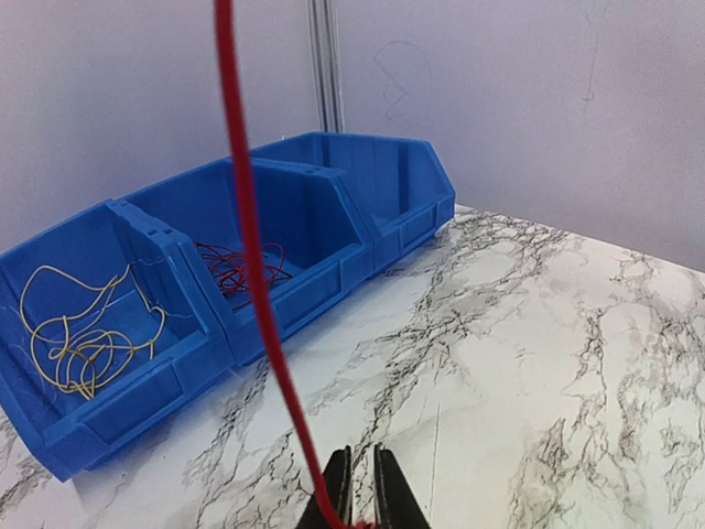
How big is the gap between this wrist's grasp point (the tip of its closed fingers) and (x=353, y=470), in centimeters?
12.5

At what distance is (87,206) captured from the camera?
1.251ft

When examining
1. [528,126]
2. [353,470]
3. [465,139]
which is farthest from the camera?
[465,139]

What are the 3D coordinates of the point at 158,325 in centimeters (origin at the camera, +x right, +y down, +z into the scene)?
(-19.2, 5.1, 31.6)

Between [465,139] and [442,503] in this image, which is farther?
[465,139]

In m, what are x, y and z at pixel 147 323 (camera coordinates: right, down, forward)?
(-0.209, 0.051, 0.323)

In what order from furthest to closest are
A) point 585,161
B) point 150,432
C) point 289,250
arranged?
1. point 585,161
2. point 289,250
3. point 150,432

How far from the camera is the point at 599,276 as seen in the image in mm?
343

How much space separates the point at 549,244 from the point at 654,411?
255 millimetres

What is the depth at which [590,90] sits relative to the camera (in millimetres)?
380

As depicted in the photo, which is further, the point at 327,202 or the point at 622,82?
the point at 622,82

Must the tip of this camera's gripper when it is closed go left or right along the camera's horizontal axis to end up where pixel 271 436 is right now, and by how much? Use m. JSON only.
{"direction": "left", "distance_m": 0.059}

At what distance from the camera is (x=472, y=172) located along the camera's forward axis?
549mm

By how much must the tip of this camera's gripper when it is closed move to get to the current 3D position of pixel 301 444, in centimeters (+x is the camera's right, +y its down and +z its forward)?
(-3.8, 5.6, 12.4)

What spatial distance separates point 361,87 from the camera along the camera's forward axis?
603mm

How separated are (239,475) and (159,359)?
0.088m

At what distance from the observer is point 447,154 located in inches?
22.20

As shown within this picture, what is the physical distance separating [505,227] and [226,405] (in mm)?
385

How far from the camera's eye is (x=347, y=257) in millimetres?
306

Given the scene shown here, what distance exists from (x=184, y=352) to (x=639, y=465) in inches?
11.74

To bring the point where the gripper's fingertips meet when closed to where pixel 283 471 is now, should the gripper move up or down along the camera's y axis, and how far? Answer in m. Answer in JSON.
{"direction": "down", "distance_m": 0.068}

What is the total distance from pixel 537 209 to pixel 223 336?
0.469 metres

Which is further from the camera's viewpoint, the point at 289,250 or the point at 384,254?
the point at 289,250

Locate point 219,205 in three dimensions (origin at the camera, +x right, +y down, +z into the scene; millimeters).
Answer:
(-175, -83, 439)

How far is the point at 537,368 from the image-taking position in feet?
0.828

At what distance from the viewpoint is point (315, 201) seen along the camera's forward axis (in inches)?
13.17

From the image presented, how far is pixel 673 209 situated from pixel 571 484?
413 mm
